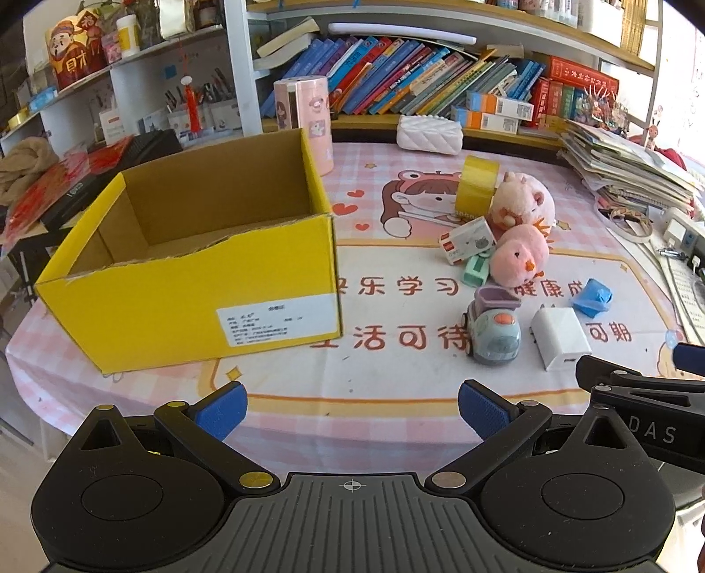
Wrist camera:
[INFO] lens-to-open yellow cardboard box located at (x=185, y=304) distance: 21.3 cm
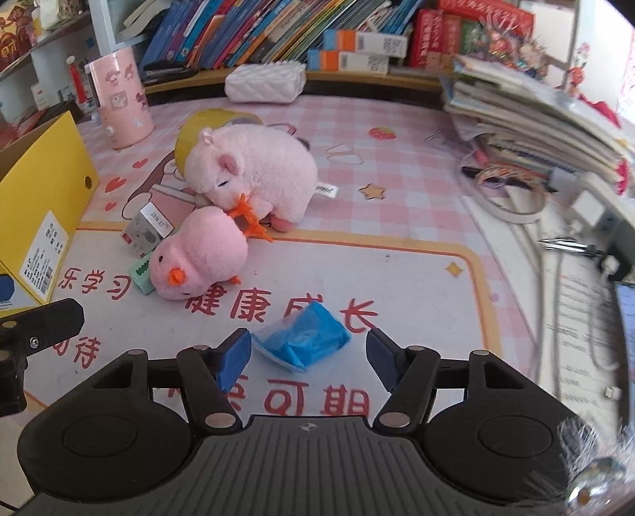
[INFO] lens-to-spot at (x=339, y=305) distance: 20.2 cm
